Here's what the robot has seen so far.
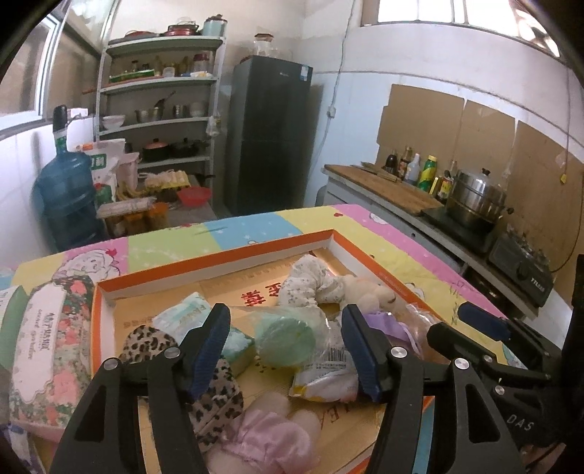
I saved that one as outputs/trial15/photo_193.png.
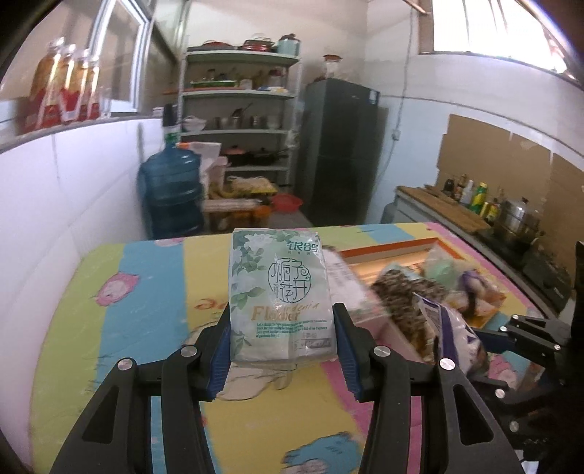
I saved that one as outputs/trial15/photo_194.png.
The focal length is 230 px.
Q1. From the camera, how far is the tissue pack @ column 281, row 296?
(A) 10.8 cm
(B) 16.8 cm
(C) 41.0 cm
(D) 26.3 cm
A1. A

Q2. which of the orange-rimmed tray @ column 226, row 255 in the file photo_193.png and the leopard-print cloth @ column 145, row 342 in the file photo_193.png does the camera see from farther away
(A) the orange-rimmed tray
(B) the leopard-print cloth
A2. A

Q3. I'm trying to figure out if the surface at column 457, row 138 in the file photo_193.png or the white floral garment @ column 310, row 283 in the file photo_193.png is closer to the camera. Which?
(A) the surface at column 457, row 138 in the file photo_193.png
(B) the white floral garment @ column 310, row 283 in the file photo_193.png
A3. B

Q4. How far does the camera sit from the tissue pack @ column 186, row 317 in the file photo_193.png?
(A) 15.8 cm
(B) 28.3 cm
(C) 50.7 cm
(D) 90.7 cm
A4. A

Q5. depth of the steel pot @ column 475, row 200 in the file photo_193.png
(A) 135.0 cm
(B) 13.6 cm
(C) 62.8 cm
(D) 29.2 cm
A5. C

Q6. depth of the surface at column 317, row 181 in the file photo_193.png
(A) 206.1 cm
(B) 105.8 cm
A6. A

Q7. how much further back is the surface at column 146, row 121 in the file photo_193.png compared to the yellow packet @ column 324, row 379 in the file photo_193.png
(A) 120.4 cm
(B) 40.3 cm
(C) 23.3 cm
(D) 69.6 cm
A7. A

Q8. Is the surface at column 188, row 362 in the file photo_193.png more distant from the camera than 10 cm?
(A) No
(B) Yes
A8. A

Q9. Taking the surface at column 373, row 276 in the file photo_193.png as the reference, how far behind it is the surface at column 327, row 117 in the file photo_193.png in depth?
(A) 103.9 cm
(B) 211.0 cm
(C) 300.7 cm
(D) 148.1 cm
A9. D

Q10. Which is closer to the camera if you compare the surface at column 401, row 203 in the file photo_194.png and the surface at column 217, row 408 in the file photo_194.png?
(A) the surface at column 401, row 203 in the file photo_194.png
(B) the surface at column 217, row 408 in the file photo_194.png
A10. B

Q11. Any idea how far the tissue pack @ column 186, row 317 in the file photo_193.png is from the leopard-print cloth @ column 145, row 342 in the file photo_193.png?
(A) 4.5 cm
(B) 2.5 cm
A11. A

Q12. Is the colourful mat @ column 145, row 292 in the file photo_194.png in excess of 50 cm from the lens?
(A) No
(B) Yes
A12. A

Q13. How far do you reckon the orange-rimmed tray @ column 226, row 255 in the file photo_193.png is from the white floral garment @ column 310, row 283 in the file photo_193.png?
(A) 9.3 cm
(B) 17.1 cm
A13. A

